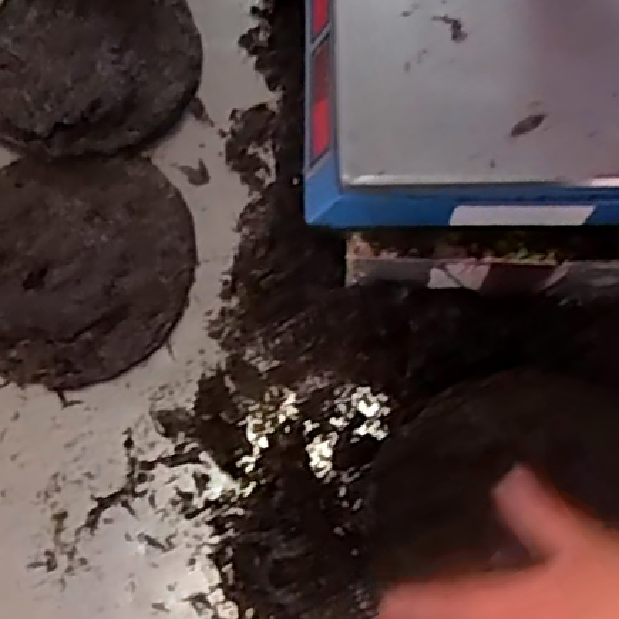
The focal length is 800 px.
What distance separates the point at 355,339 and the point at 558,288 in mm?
160

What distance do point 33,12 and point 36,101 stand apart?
0.12 m

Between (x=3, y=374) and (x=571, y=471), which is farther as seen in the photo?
(x=3, y=374)

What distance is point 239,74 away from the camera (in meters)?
0.70

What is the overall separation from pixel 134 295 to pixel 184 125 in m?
0.16

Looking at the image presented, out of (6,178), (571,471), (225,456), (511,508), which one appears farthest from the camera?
(6,178)

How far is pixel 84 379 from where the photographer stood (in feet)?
1.96

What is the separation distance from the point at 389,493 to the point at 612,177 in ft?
0.79

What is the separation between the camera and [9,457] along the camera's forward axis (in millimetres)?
586

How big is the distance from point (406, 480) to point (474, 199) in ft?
0.62

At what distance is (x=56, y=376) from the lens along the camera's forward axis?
1.960 feet

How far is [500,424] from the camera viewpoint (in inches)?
21.17

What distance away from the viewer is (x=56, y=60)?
2.268 feet

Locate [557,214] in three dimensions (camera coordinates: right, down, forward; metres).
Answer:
(0.155, -0.060, 0.496)

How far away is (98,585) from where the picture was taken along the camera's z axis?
557 mm

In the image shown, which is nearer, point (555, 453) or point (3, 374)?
point (555, 453)

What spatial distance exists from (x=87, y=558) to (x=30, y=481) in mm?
70

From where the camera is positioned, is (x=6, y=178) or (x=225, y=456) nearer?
(x=225, y=456)

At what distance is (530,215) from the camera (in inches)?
19.52

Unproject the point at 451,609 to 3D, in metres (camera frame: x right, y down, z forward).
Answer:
(0.072, 0.151, 0.414)

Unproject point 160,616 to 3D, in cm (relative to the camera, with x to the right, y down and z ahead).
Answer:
(-10.1, 20.6, 55.0)

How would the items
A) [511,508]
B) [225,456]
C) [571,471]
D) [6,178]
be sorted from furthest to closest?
[6,178], [225,456], [571,471], [511,508]

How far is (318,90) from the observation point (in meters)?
0.53
